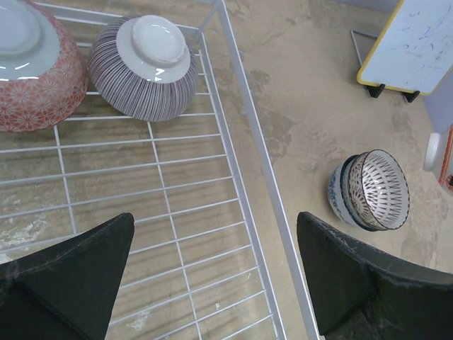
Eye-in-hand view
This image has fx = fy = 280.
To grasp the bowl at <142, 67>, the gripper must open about ten centimetres.
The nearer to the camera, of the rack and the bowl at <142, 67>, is the bowl.
